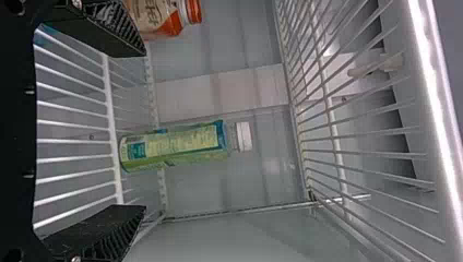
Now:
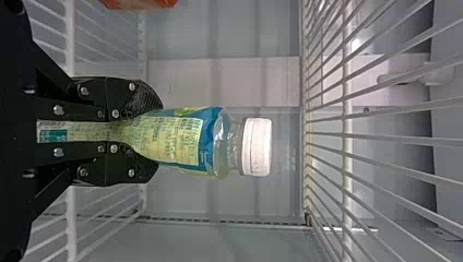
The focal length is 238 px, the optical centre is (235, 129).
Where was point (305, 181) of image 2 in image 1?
[304, 165]
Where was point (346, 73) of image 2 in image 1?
[321, 68]
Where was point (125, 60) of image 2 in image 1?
[135, 85]
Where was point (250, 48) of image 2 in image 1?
[240, 62]
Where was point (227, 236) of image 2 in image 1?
[247, 219]
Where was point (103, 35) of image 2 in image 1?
[114, 66]
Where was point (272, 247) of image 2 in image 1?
[286, 218]
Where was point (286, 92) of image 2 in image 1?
[276, 93]
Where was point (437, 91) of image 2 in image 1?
[394, 75]
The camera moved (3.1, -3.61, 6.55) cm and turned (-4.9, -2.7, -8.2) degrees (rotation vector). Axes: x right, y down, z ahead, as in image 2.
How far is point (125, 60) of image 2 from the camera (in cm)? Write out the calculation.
In image 1: (135, 85)
Lens distortion: small
With the camera's turn undone = (135, 85) rotated by (4.9, 2.7, 8.2) degrees = (155, 51)
Shift in x = 155 − 125 = 30 px
Pixels from centre = 155 − 235 = -80 px
Depth = (focal length × move right − pixels from centre × move ahead) ÷ shift = (238 × 3.1 − (-80) × 6.55) ÷ 30 = (737.8 − (-524)) ÷ 30 = 1261.8 ÷ 30 = 42.1 cm
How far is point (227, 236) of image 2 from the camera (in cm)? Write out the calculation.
In image 1: (247, 219)
Lens distortion: small
With the camera's turn undone = (247, 219) rotated by (4.9, 2.7, 8.2) degrees = (247, 198)
Shift in y = 198 − 236 = -38 px
Pixels from centre = 198 − 129 = 69 px
Depth = (focal length × move down − pixels from centre × move ahead) ÷ shift = (238 × (-3.61) − 69 × 6.55) ÷ (-38) = (-859.18 − 451.95) ÷ (-38) = -1311.13 ÷ (-38) = 34.5 cm
